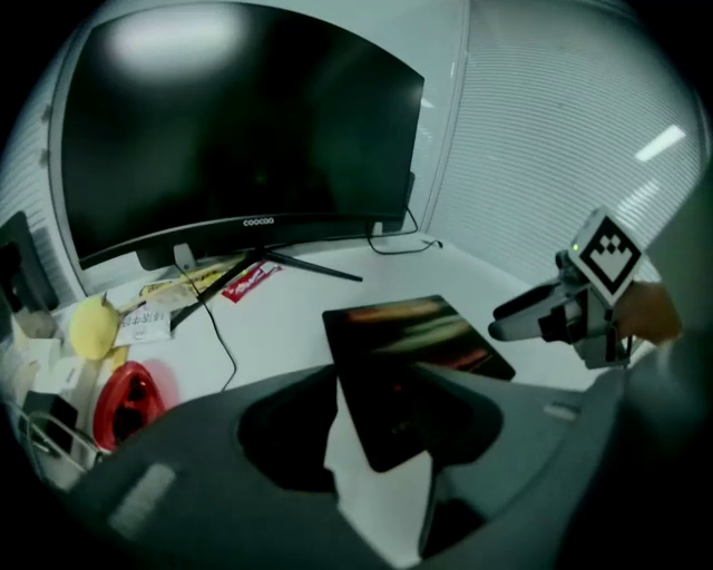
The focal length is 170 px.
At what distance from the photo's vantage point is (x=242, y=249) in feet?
1.004

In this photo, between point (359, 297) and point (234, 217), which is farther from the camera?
point (359, 297)

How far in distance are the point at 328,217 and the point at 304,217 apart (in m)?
0.040

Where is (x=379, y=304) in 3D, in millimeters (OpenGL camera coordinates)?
(29, -34, -274)

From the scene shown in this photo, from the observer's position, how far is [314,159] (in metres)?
0.204

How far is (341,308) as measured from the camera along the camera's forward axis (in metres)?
0.251

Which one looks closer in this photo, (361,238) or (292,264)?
(292,264)

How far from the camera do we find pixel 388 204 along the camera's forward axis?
0.322m

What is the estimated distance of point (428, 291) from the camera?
33.2 centimetres

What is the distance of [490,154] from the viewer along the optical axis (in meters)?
0.450

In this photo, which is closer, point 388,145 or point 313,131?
point 313,131

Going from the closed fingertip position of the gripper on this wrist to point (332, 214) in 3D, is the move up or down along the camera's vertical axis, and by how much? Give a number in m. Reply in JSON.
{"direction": "up", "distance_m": 0.171}

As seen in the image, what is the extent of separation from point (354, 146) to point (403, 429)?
1.222ft

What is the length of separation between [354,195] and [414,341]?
0.835 feet

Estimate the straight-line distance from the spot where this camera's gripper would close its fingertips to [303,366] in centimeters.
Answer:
9.8

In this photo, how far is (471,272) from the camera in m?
0.455

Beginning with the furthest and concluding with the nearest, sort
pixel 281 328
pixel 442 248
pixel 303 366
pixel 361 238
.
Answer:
pixel 442 248
pixel 361 238
pixel 281 328
pixel 303 366

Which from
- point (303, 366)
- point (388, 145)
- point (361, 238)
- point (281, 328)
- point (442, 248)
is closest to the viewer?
point (303, 366)

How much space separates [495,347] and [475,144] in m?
0.746

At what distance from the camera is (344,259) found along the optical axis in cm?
38.5

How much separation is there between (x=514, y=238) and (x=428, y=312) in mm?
553

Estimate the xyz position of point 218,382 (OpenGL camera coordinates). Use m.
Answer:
(-0.145, -0.101, -0.126)

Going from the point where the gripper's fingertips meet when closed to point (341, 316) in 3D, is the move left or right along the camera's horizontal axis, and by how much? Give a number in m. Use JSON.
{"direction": "left", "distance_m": 0.037}

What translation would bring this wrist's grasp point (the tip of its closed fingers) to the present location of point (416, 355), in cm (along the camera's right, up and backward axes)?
(6.2, -3.9, -9.1)

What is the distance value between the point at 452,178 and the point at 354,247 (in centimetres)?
55.4

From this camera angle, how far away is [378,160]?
0.258m

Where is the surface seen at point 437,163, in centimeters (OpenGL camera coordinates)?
(32.2, 51.8, -59.0)
